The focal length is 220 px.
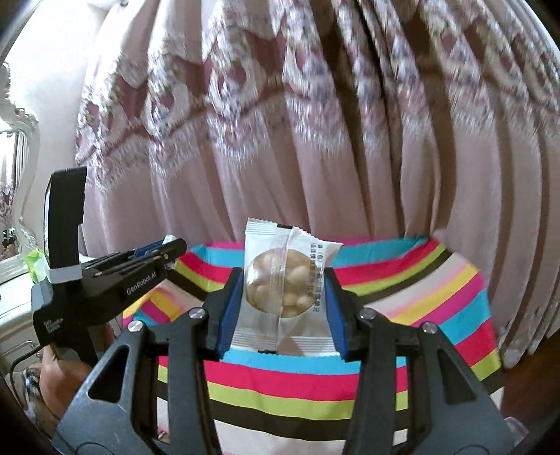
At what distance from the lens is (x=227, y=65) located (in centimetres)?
52.8

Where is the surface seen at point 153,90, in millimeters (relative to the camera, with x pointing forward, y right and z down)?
(584, -479, -472)

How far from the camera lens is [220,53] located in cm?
52.6

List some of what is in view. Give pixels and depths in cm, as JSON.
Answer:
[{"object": "striped cloth", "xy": [438, 298], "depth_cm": 37.4}, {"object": "white peanut packet", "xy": [280, 291], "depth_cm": 10.7}]

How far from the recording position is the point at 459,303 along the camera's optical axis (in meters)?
0.315

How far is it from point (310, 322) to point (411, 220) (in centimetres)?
58.7

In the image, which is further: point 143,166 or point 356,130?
point 143,166

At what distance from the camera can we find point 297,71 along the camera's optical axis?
20.13 inches

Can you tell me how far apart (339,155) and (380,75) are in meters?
0.276

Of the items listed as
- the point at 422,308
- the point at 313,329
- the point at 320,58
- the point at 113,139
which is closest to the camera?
the point at 313,329

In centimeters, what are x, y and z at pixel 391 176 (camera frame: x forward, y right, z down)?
(54.8, 30.7, -11.7)

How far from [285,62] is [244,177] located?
1.291ft

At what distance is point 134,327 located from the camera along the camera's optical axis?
0.061m

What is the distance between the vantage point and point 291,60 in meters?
0.511

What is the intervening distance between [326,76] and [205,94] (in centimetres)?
43.6

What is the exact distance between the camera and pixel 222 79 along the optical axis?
0.557 meters

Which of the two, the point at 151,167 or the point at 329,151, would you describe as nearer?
the point at 329,151

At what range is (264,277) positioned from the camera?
11.1 cm
